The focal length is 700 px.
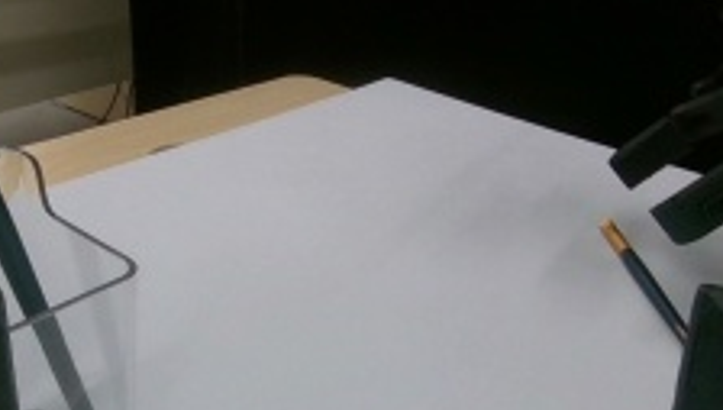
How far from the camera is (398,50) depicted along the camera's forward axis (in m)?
1.369

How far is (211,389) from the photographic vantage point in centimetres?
26.2

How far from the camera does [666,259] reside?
426 mm

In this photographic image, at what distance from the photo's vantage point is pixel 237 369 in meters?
0.275

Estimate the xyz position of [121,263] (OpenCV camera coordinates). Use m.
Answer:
(-0.063, 0.015, 0.175)

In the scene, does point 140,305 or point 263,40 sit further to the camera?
point 263,40

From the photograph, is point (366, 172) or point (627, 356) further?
point (366, 172)

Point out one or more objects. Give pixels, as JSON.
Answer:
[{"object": "clear divided holder", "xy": [72, 285]}]

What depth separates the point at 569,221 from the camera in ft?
1.501

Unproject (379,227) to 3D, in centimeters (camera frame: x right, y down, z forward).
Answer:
(0.9, 1.4, 40.9)

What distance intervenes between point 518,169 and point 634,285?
0.153 m

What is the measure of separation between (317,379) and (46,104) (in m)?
1.704

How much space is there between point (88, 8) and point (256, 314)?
1.682 meters

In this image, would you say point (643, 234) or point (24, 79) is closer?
point (643, 234)

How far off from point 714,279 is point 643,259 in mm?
37

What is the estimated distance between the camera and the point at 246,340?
11.56 inches

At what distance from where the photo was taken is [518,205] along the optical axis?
0.466 metres

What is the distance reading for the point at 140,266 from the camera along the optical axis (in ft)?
1.087
